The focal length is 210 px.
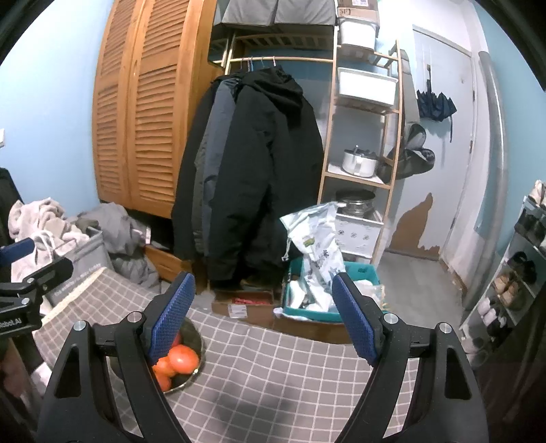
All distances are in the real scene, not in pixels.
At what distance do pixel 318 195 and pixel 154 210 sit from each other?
736 millimetres

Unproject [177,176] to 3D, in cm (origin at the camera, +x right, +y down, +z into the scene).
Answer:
(-34.5, -17.6, 78.1)

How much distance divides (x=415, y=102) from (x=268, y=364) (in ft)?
3.551

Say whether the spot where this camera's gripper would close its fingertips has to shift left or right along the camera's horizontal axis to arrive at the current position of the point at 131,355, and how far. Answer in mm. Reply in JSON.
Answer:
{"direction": "left", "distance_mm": 46}

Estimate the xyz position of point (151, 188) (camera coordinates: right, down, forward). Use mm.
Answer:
(-510, -146, 853)

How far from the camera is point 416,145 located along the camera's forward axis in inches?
26.63

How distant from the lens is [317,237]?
687 millimetres

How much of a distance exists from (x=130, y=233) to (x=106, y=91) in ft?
2.614

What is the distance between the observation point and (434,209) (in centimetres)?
132.6

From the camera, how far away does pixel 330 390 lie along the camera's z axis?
0.341 metres

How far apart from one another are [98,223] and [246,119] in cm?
78.4

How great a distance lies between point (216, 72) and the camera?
730 mm

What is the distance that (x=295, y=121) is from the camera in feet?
2.552

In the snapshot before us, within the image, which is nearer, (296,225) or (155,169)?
(296,225)

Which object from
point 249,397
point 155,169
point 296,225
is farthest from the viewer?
point 155,169

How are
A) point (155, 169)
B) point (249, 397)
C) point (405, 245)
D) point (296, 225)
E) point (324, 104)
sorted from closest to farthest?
point (249, 397)
point (296, 225)
point (155, 169)
point (324, 104)
point (405, 245)

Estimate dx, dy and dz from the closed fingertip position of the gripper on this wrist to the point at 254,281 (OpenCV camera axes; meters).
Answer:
(-0.052, 0.267, 0.896)

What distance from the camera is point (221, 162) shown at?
0.637 meters

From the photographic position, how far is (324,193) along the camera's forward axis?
40.67 inches

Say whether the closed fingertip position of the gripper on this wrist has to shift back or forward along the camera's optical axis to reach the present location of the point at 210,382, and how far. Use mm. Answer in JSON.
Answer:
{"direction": "forward", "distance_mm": 209}

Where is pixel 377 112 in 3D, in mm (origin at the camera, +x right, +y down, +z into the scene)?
(538, -512, 796)

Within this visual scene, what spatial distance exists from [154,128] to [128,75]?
1.186 ft

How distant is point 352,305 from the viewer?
0.276ft

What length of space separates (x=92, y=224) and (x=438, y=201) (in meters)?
2.252

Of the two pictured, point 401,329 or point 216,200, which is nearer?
point 401,329

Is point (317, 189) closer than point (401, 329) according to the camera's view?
No

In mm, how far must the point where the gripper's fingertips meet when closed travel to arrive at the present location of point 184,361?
346
